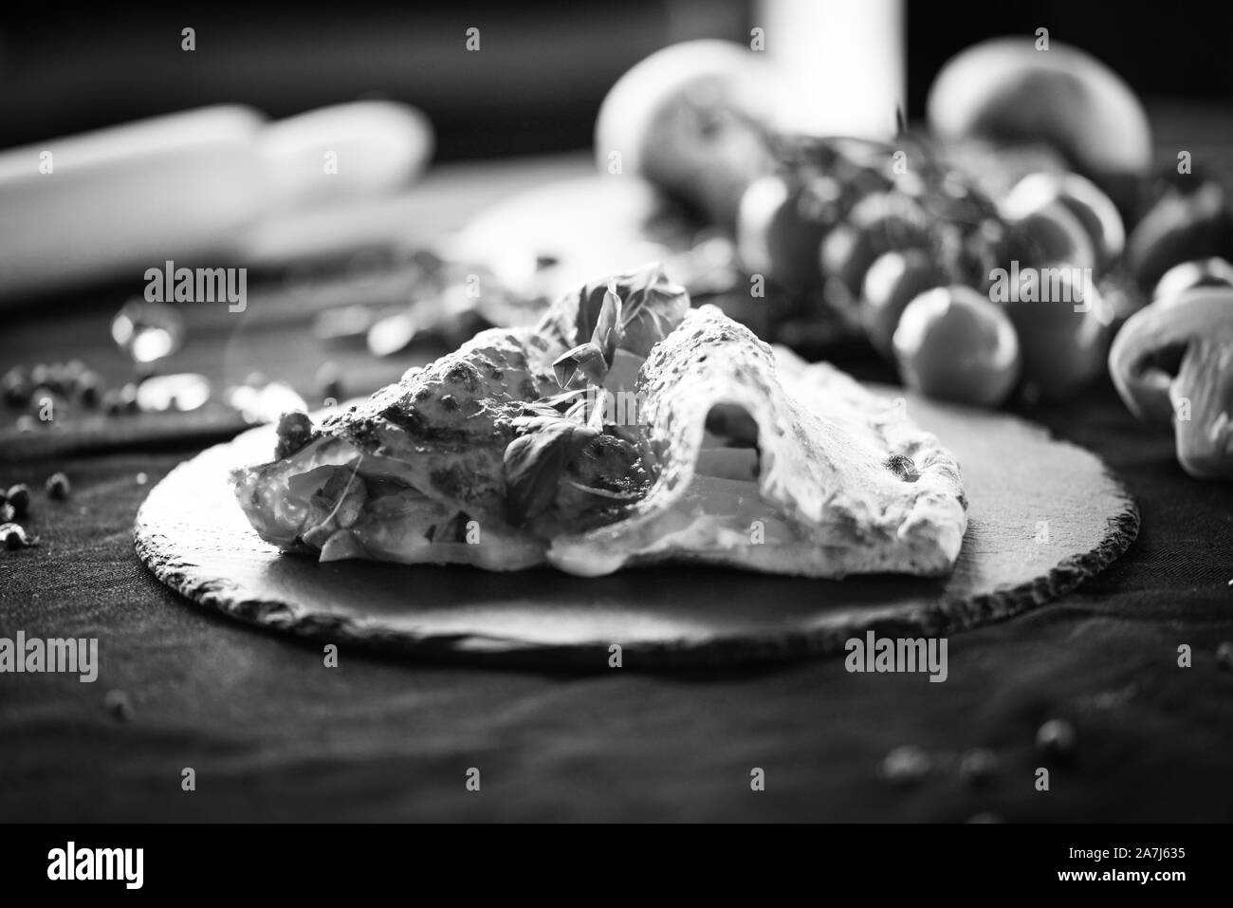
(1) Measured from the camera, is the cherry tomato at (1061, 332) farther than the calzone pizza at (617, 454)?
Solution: Yep
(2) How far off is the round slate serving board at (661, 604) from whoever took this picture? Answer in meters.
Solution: 0.526 meters, roughly.
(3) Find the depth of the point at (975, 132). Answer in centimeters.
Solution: It's about 98.2 centimeters away.
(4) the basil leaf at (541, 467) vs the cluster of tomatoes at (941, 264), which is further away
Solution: The cluster of tomatoes is the farther one.
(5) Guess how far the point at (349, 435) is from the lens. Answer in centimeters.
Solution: Its depth is about 55.7 centimeters.
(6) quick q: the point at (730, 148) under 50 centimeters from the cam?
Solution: Nope
